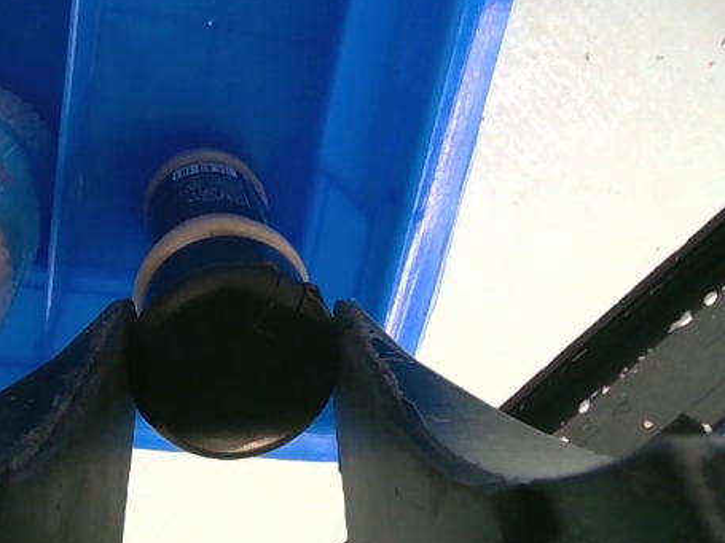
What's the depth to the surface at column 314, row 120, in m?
~0.229 m.

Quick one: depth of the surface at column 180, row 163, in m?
~0.206 m.

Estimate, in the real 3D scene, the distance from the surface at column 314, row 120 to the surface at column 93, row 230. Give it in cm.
~8.4 cm.

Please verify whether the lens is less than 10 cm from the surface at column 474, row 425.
Yes.

